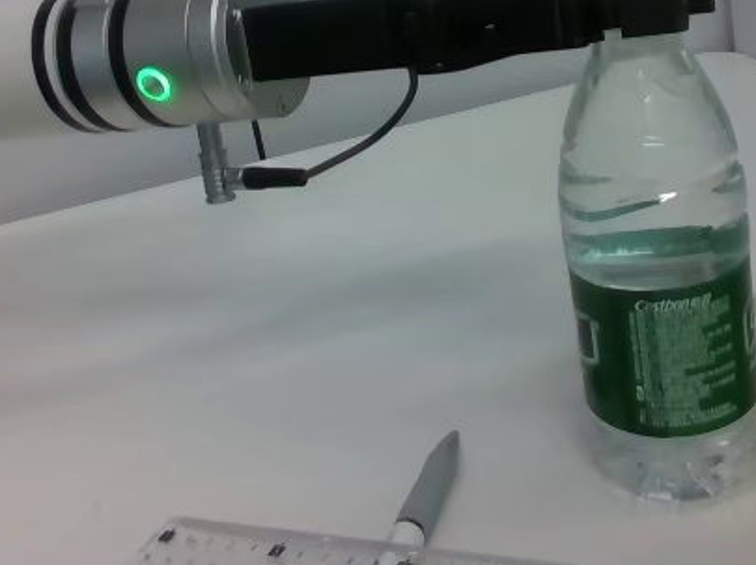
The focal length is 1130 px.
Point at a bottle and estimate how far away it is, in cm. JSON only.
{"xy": [654, 194], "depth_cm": 34.5}
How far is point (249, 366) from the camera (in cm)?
50.8
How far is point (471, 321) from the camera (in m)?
0.514
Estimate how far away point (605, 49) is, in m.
0.344
